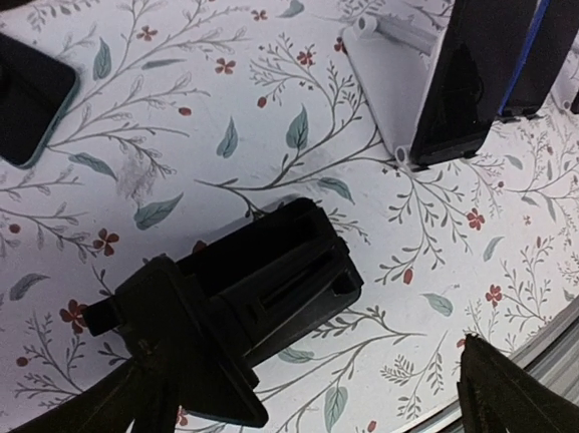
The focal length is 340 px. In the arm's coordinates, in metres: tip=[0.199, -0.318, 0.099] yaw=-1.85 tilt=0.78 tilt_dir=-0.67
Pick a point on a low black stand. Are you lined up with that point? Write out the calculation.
Low black stand: at (199, 318)
Going straight down, the gripper lands at: (260, 321)
Offset right in the picture ≈ -0.035 m
Offset up in the picture ≈ 0.012 m
Picture right, in the arm's axes = (cos(yaw), sin(yaw)) = (cos(-1.85), sin(-1.85)) = (-0.276, -0.961)
Picture up, in the arm's axes = (-sin(yaw), cos(yaw)) = (0.961, -0.276)
Move = offset right × picture right + offset up × picture up = -0.035 × (-0.276, -0.961) + 0.012 × (0.961, -0.276) = (0.021, 0.030) m
Target = tip + move = (0.199, -0.318) + (0.021, 0.030) = (0.220, -0.288) m
Length of the move = √(0.021² + 0.030²) = 0.037 m
Lined up (within 0.02 m)? 0.037 ≥ 0.02, so no
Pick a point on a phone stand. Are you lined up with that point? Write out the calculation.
Phone stand: at (386, 47)
Going straight down, the gripper lands at: (260, 321)
Offset right in the picture ≈ 0.089 m
Offset up in the picture ≈ 0.196 m
Picture right, in the arm's axes = (cos(yaw), sin(yaw)) = (cos(-1.85), sin(-1.85)) = (-0.276, -0.961)
Picture up, in the arm's axes = (-sin(yaw), cos(yaw)) = (0.961, -0.276)
Move = offset right × picture right + offset up × picture up = 0.089 × (-0.276, -0.961) + 0.196 × (0.961, -0.276) = (0.164, -0.140) m
Target = tip + move = (0.199, -0.318) + (0.164, -0.140) = (0.363, -0.458) m
Length of the move = √(0.164² + (-0.140)²) = 0.216 m
Lined up (within 0.02 m)? 0.216 ≥ 0.02, so no
